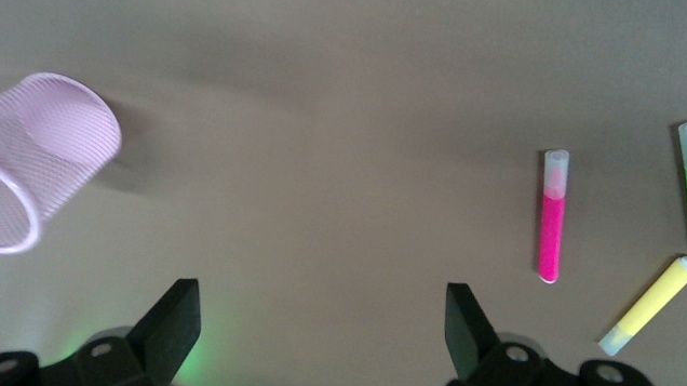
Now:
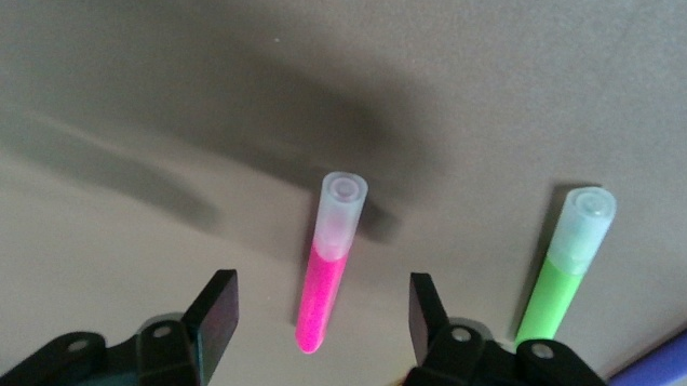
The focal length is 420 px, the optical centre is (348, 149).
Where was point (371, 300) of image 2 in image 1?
[582, 233]
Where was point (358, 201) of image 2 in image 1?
[565, 159]
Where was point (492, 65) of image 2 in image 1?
[614, 77]
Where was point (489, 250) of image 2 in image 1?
[647, 175]
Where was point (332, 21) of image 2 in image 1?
[541, 80]
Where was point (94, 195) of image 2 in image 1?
[427, 195]
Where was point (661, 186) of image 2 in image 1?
out of view
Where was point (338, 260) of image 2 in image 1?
[561, 198]
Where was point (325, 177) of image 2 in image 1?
[545, 153]
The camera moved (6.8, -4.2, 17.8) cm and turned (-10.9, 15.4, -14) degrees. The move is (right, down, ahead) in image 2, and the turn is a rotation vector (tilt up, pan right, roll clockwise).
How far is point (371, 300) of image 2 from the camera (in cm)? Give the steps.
Same point in image 1: (582, 233)
Lens distortion: small
With the camera's turn undone = (582, 233) rotated by (10.9, -15.4, 14) degrees = (433, 183)
Disparity in y = 183 - 300 = -117 px
Pixels from centre = 183 - 149 = 34 px
Depth = (focal length × move down - pixels from centre × move ahead) / disparity = (420 × (-4.2) - 34 × 17.8) / (-117) = (-1764 - 605.2) / (-117) = -2369.2 / (-117) = 20.2 cm
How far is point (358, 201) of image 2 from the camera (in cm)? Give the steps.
Same point in image 1: (565, 159)
Lens distortion: small
With the camera's turn undone = (565, 159) rotated by (10.9, -15.4, 14) degrees = (439, 116)
Disparity in y = 116 - 201 = -85 px
Pixels from centre = 116 - 149 = -33 px
Depth = (focal length × move down - pixels from centre × move ahead) / disparity = (420 × (-4.2) - (-33) × 17.8) / (-85) = (-1764 - (-587.4)) / (-85) = -1176.6 / (-85) = 13.8 cm
